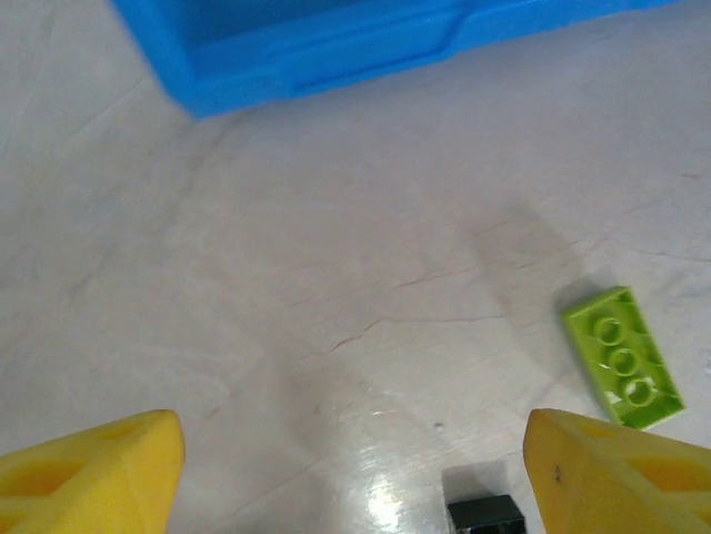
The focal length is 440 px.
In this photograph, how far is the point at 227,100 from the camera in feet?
0.570

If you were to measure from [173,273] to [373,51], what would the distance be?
0.135 metres

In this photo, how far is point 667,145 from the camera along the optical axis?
20.9cm

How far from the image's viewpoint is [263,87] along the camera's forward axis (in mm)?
169

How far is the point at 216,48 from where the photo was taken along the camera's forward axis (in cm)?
15.3

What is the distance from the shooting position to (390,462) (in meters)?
0.215

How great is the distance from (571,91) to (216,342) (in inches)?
8.28

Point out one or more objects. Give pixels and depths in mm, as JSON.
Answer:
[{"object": "small black block", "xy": [486, 515], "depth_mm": 198}, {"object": "green studded brick", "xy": [622, 358], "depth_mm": 204}]

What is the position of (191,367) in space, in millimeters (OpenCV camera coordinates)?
(-77, 49, 214)

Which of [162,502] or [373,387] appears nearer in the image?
[162,502]

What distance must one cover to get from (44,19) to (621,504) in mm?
280

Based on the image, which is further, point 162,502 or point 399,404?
point 399,404

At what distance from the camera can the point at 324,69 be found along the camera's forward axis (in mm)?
172

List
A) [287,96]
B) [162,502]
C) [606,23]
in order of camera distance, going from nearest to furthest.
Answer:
[162,502] → [287,96] → [606,23]

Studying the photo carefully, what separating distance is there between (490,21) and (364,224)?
97 mm

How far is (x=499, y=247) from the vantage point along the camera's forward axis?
0.211m

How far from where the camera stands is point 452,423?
0.703ft

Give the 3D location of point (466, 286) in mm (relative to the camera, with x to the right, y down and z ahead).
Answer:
(57, 9, 212)
